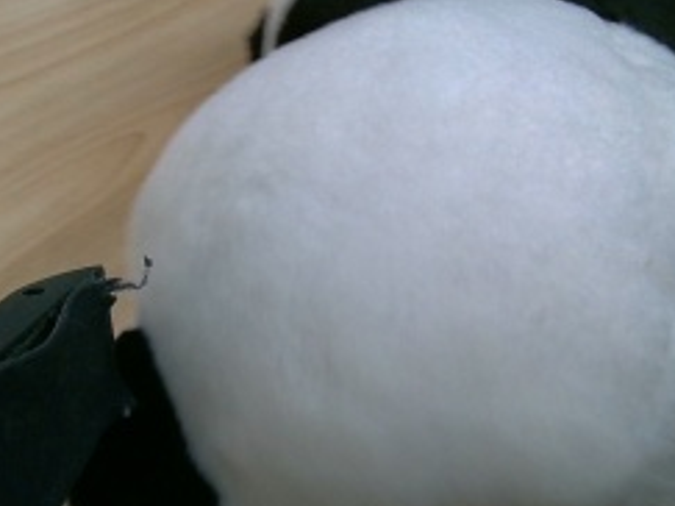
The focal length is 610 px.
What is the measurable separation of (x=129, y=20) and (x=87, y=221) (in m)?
0.117

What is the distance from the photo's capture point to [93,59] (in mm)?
241

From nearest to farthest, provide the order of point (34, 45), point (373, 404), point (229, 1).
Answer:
point (373, 404), point (34, 45), point (229, 1)

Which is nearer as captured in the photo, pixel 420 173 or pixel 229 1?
pixel 420 173

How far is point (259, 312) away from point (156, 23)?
0.737 ft

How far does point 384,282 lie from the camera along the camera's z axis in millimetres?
77

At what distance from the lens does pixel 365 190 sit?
0.087 meters

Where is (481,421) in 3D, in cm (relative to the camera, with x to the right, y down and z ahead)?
(1.9, 2.3, 8.0)

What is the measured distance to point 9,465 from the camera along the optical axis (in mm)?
65

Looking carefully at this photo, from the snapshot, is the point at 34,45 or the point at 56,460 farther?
the point at 34,45

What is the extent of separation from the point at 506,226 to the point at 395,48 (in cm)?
3.7

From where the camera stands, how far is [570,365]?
0.261 ft

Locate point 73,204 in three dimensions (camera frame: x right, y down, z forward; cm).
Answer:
(-8.3, -1.5, 19.2)

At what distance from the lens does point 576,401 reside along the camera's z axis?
79 mm

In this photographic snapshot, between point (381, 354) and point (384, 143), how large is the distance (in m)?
0.033

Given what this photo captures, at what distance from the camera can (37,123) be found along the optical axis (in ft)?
0.693

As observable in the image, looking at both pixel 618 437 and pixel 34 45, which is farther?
pixel 34 45

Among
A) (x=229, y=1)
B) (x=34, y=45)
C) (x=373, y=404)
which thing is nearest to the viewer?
(x=373, y=404)

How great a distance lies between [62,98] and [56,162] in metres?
0.034

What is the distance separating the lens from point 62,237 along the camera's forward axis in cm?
18.2

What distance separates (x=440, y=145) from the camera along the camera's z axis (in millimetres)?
83

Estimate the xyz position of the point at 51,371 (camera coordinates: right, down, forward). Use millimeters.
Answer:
(-35, 15, 74)

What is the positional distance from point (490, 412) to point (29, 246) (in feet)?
0.491
